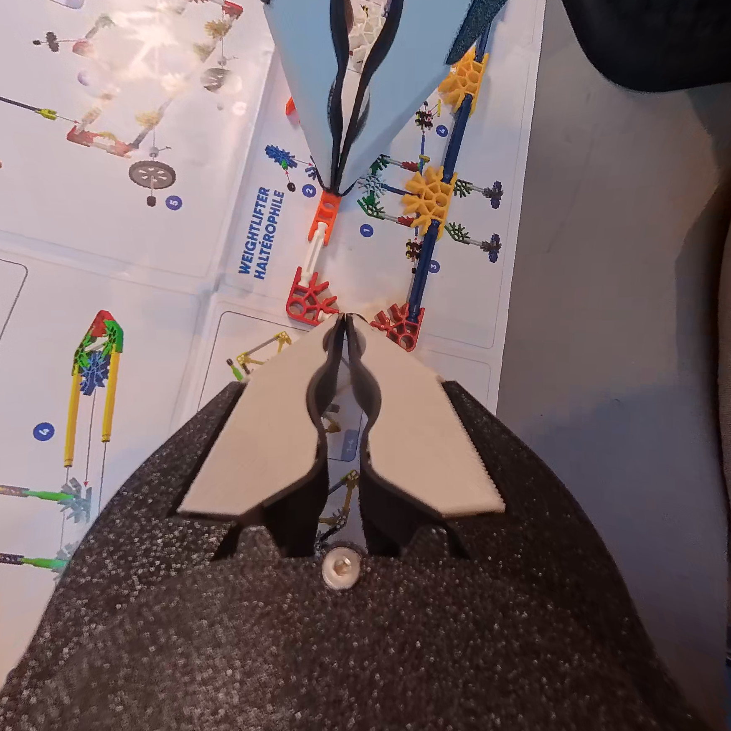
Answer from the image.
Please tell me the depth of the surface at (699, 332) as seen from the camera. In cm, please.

21.0cm.

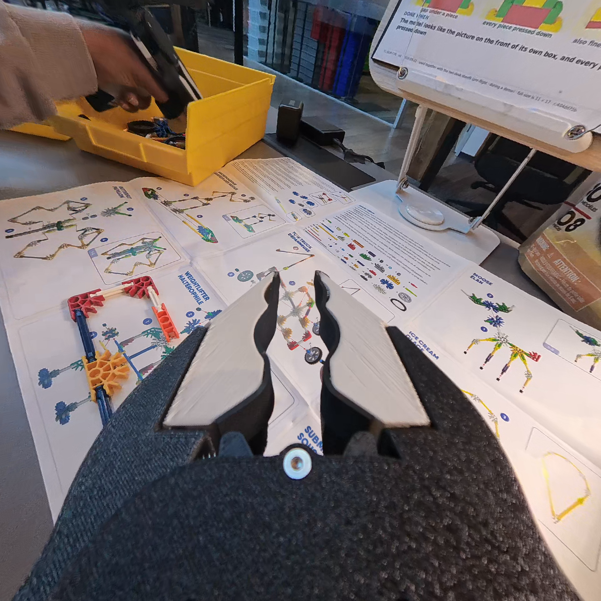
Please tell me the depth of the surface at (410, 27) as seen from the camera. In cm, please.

30.1cm.

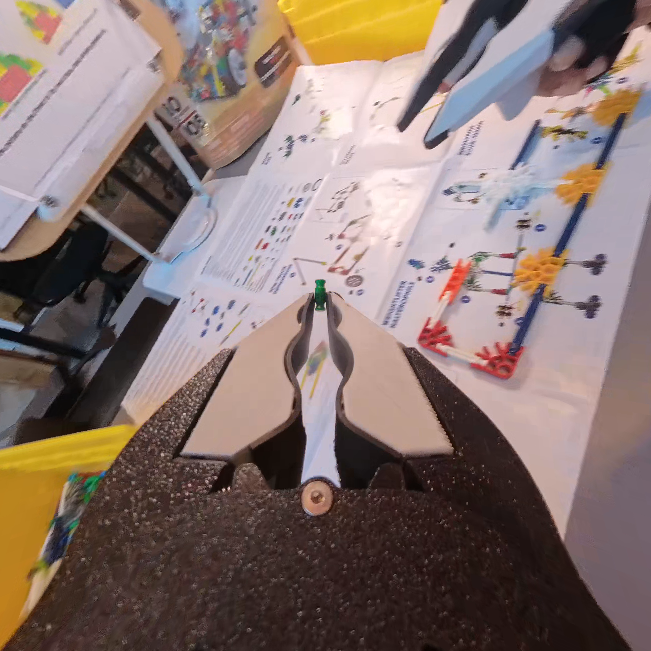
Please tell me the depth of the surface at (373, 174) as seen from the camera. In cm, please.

31.0cm.

